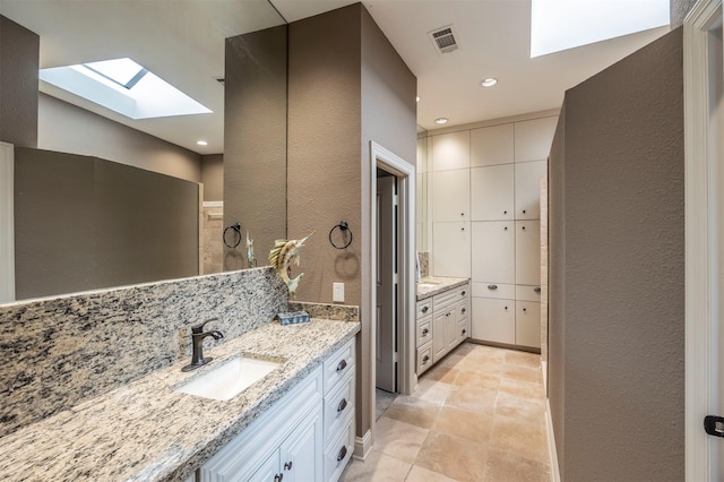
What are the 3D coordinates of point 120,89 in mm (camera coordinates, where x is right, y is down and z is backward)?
(-930, -582, -1155)

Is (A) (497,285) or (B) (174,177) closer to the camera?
(B) (174,177)

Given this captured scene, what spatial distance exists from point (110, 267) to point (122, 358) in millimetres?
333

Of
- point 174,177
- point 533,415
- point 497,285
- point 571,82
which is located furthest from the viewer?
point 497,285

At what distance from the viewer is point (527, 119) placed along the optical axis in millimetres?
3893

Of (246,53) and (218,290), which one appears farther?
(246,53)

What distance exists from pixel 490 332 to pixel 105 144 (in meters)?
4.33

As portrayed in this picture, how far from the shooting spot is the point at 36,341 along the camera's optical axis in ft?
2.86

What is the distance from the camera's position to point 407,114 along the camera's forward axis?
271 cm

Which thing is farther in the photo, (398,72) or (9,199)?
(398,72)

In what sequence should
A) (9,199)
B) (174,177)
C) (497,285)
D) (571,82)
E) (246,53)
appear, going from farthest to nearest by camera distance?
(497,285), (571,82), (246,53), (174,177), (9,199)

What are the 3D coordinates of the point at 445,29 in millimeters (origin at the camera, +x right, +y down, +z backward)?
(637, -1616, -2297)

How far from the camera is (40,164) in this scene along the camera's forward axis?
3.01ft

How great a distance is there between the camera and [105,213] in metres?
1.07

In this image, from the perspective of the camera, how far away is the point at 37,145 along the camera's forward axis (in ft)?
3.05

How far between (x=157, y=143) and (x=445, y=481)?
2.38 m

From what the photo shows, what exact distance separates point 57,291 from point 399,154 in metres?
2.25

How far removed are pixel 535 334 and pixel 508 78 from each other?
9.94ft

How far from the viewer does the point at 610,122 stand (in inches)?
47.0

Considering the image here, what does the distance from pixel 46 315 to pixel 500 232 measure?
4228 millimetres

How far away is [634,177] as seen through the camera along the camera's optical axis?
3.61 feet

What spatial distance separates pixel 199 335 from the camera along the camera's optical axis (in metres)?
1.30

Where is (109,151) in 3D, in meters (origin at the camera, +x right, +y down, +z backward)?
(-0.93, -0.33, -1.10)
